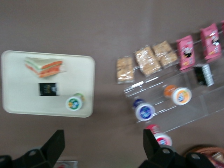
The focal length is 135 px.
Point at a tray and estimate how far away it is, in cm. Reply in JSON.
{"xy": [14, 101], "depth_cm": 58.2}
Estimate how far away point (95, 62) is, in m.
0.570
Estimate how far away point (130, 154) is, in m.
0.633
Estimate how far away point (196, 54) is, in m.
0.577
